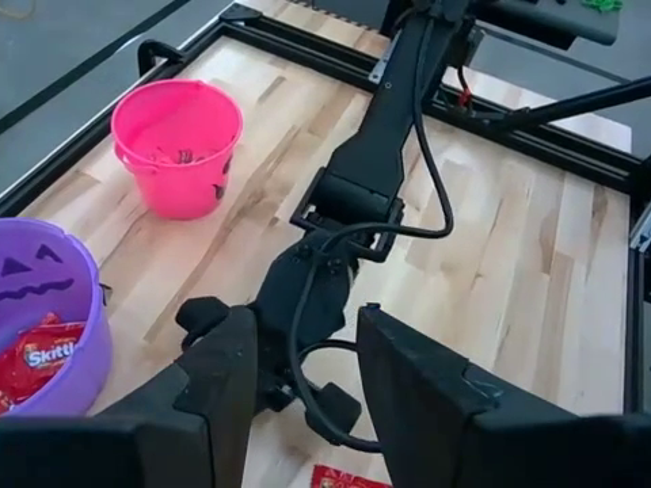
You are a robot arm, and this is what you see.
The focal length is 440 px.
fingertip distance (the purple bucket @ [3, 271]) = 0.40 m
the red candy packet @ [18, 372] L/R of the jaws = left
the red candy packet @ [18, 372] offset from fingertips along pointing direction = 0.25 m
